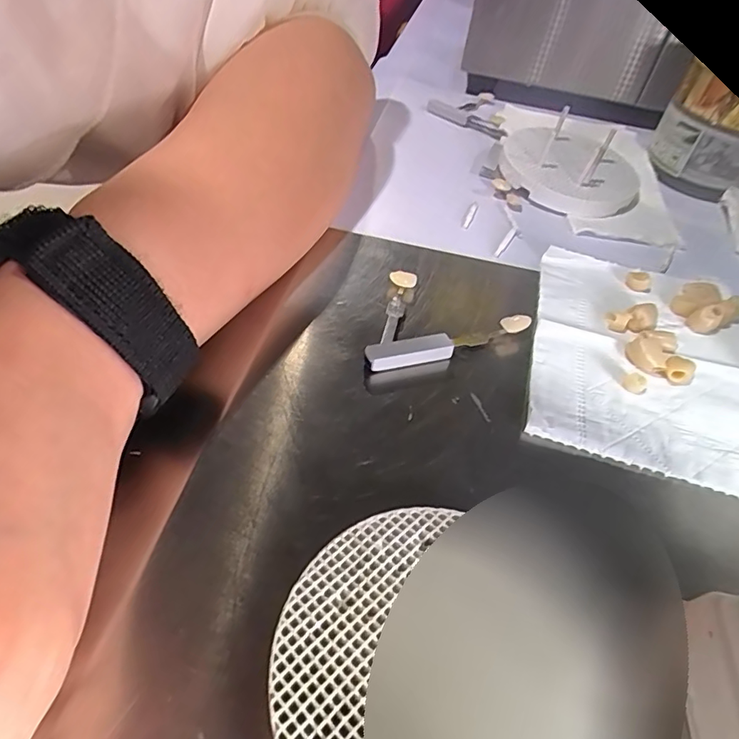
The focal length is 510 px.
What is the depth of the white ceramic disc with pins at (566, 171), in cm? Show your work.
Opposite edges: (502, 155), (638, 193)
Physical span ≈ 8.0 cm
Apparent span = √((638 - 502)² + (193 - 155)²) = 141 px
Depth = focal length · physical span / apparent span = 510 · 8.0 / 141 = 28.9 cm
